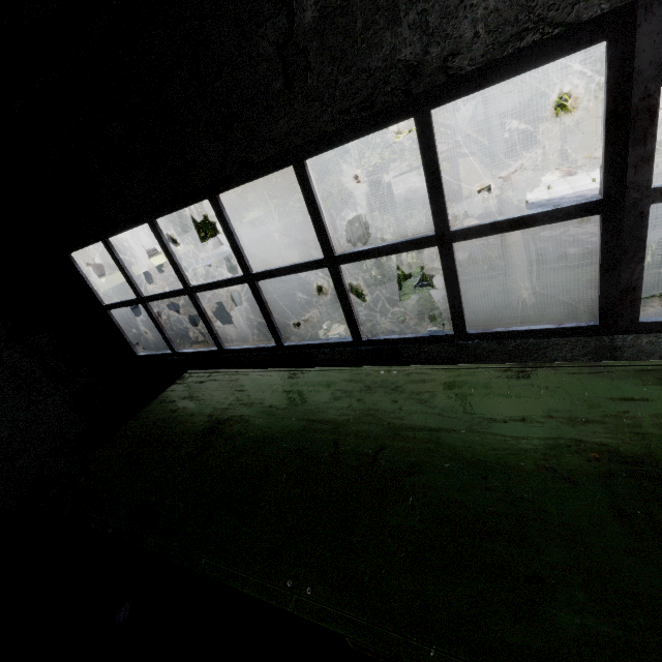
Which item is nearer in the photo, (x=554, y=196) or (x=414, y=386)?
(x=414, y=386)

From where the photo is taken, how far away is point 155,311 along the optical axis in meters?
6.05

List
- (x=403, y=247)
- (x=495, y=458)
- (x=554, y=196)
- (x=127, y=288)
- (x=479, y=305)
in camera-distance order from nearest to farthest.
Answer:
(x=495, y=458) → (x=403, y=247) → (x=479, y=305) → (x=127, y=288) → (x=554, y=196)

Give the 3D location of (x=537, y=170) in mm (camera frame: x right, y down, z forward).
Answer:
(13238, -10319, 21234)

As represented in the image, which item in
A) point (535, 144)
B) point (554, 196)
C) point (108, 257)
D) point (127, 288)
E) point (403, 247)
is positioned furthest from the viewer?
point (108, 257)

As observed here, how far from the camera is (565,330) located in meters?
3.33

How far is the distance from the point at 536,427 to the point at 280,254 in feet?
40.5

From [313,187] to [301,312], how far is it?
9479 mm

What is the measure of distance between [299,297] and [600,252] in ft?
39.5

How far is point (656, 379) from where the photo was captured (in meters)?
2.13

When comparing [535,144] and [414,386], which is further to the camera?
[535,144]

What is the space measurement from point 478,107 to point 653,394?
23552 millimetres

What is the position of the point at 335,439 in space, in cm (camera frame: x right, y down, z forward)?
(4, 85, 259)

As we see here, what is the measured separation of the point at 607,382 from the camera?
7.31ft

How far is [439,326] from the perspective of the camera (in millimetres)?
9469

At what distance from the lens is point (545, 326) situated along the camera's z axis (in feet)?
11.2

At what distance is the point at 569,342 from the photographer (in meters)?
3.34

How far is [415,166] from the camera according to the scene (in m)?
7.03

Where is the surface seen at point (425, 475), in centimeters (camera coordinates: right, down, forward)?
(59, 90, 207)

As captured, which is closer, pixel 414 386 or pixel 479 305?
pixel 414 386

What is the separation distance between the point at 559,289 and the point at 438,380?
27.9 ft

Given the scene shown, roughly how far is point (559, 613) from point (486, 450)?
84cm

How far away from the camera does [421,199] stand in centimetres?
2434
